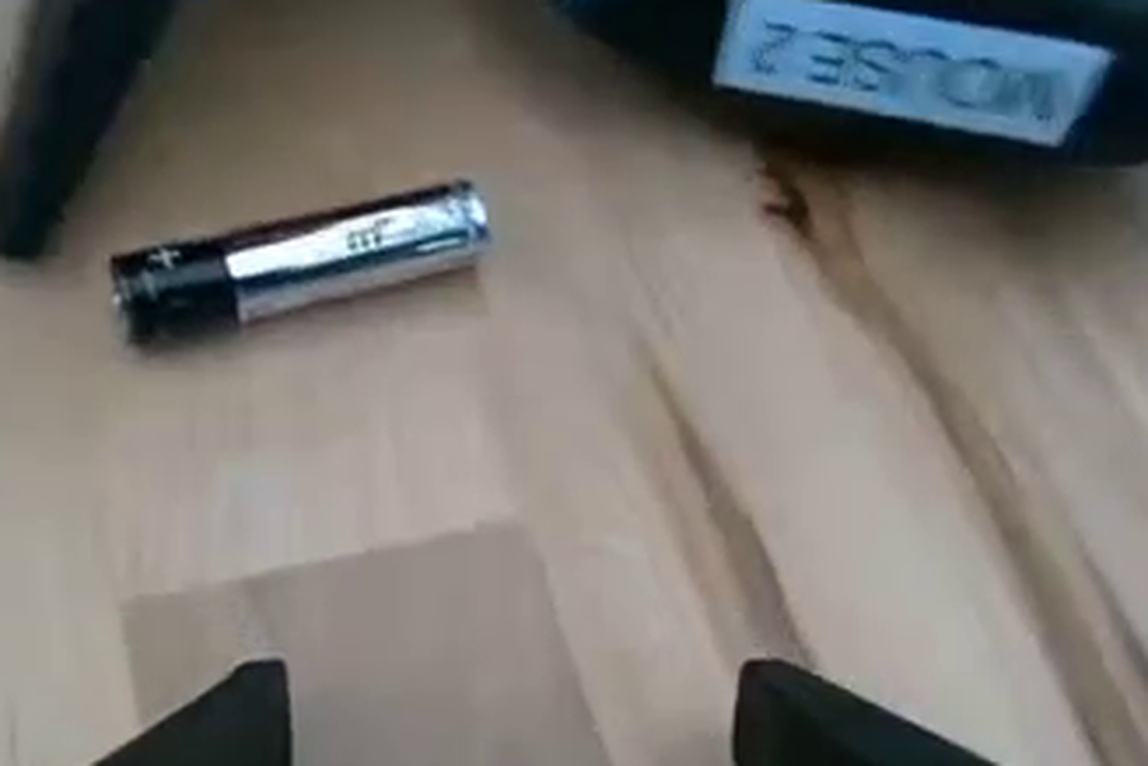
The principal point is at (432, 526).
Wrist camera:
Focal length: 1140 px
Can you work out the 3D position of the battery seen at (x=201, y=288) relative to the camera? Please use x right, y up, z backward and give the numbers in centimetres.
=> (-2.7, 2.8, -13.3)
What are the coordinates, in centimetres, of the small white paper label in a camera-centered frame with axes x right, y up, z backward?
=> (6.9, 5.4, -13.7)
